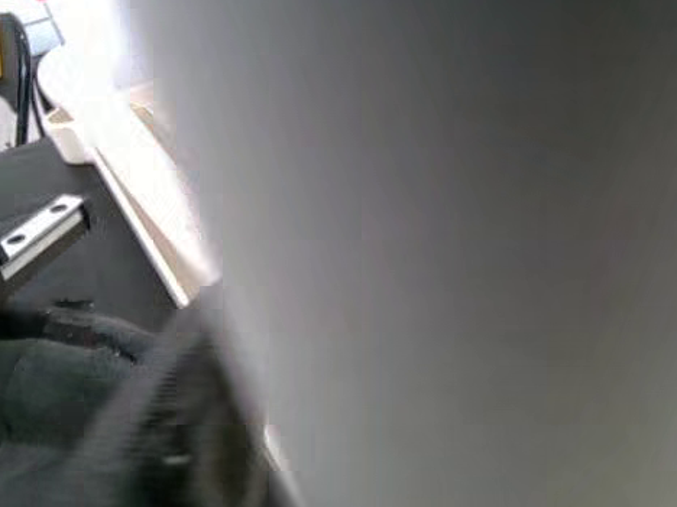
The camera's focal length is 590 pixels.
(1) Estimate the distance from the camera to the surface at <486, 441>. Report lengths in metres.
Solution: 0.048 meters
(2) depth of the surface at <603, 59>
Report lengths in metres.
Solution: 0.032 meters
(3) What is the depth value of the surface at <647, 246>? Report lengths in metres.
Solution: 0.037 meters
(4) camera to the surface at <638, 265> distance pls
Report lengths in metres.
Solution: 0.038 meters
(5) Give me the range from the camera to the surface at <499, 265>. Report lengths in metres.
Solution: 0.039 meters
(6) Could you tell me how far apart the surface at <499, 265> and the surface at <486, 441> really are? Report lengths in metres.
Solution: 0.017 meters
